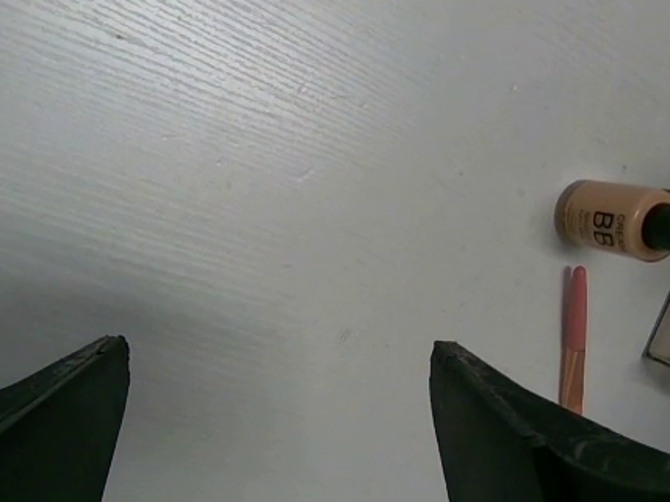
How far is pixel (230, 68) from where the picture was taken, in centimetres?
26.9 centimeters
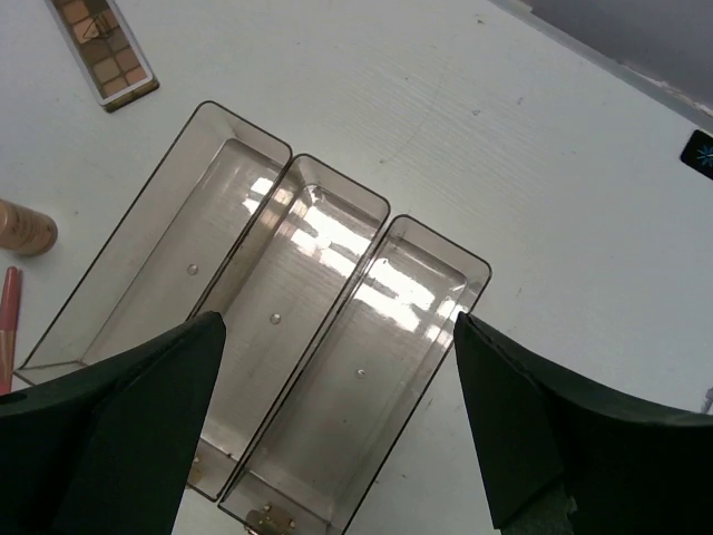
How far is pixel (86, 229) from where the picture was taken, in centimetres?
35.9 centimeters
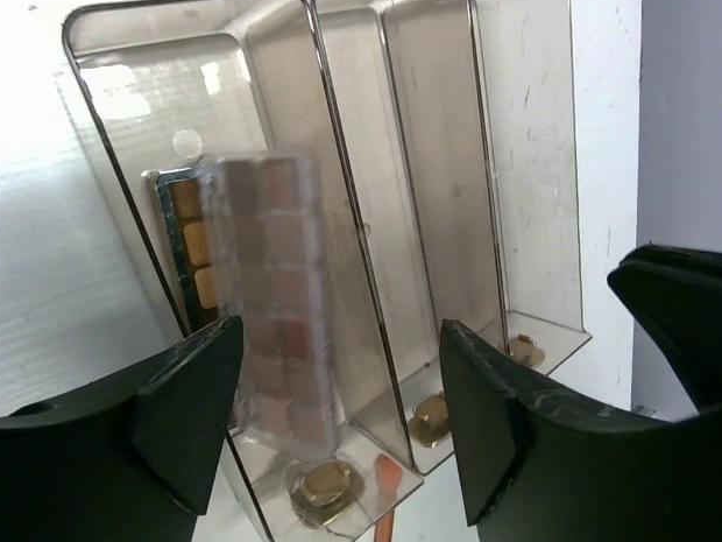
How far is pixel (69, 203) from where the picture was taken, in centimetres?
17.5 centimeters
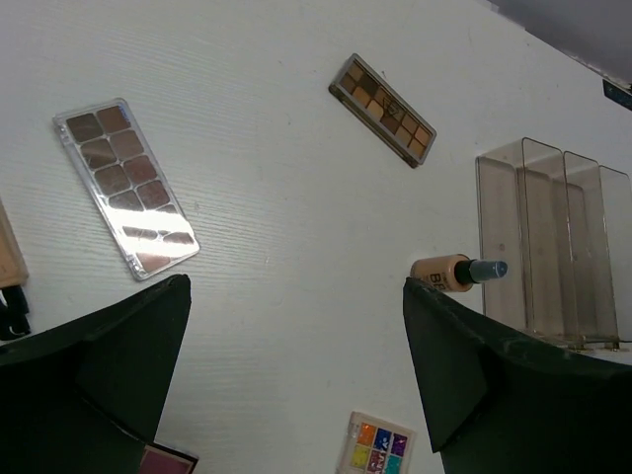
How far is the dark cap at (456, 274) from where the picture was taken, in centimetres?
35.8 centimeters
